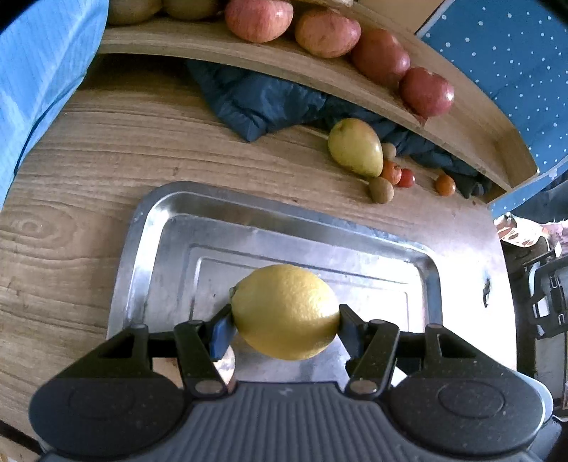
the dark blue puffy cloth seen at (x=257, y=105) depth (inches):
8.8
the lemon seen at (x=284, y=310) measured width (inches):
2.2
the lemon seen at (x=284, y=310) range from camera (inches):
4.8
